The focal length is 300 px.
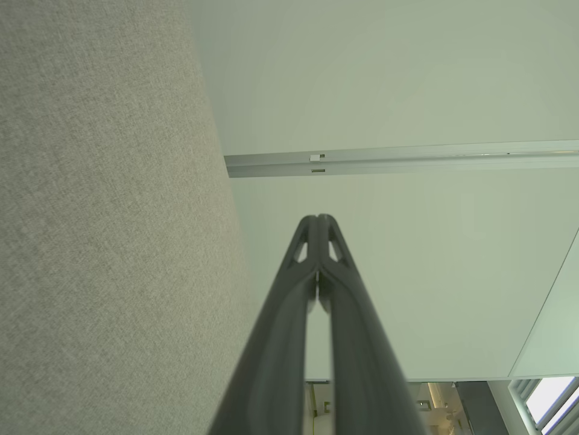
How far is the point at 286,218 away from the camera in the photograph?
866 mm

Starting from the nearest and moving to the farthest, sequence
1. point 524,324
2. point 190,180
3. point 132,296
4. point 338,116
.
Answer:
point 132,296 → point 190,180 → point 338,116 → point 524,324

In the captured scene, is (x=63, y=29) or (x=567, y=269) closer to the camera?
(x=63, y=29)

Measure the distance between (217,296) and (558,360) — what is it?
142.4 centimetres

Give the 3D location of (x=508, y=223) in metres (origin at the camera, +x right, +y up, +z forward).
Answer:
(0.646, -0.017, 0.810)

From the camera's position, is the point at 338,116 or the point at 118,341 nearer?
the point at 118,341

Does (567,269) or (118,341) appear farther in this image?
(567,269)

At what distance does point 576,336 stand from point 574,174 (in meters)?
0.688

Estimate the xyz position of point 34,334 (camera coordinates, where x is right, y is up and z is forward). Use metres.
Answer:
(-0.128, -0.059, 0.151)

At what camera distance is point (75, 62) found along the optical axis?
0.172 m

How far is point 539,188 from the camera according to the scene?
74.7 centimetres

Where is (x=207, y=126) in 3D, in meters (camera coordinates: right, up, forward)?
(-0.103, 0.116, 0.373)

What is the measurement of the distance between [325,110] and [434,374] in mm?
1165

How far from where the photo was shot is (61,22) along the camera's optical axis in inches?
6.36

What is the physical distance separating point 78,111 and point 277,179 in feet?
2.090

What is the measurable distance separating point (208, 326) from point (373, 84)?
1.985ft

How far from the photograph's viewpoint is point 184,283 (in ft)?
0.959

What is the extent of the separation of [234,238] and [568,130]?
846mm

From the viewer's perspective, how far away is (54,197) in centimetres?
16.1

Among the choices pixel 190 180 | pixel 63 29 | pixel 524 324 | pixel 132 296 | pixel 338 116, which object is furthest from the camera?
pixel 524 324

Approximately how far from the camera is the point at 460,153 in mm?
711

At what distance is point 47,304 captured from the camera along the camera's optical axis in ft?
0.519

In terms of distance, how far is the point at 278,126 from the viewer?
2.368 feet
